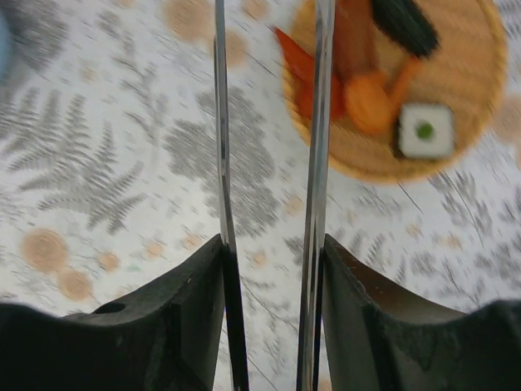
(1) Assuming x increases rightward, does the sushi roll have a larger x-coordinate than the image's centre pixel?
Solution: yes
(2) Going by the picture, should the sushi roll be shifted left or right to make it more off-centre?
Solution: right
